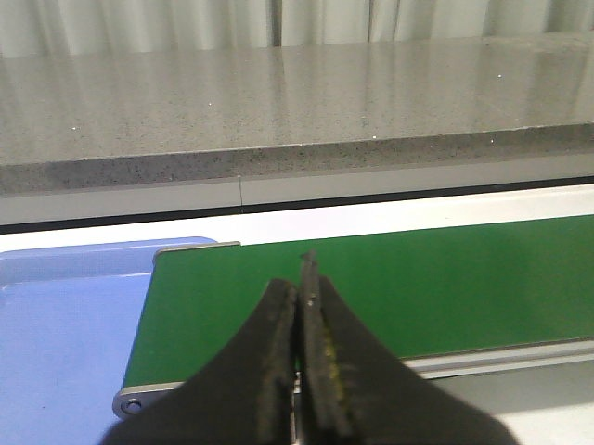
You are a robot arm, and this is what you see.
Would the spot at pixel (325, 245) be more than 18cm from the camera in this shot? Reply YES or NO.

YES.

Distance of the spot at pixel (574, 335) from the lens in centimetres?

32.0

Could you tell me how far apart the spot at pixel (325, 245) and the spot at pixel (507, 118) really are in centimetres?

35.0

Checking: how far is the spot at pixel (560, 147) from the spot at pixel (256, 198) in centimetres?

40.6

How far is it from the spot at pixel (255, 261) over to the spot at pixel (574, 335) in centimetres?

25.0

Estimate the distance between the camera and the spot at pixel (256, 198). Measure in centimetres.

61.1

In this picture, how far from the camera is the spot at pixel (560, 147) in centimetres?

60.3

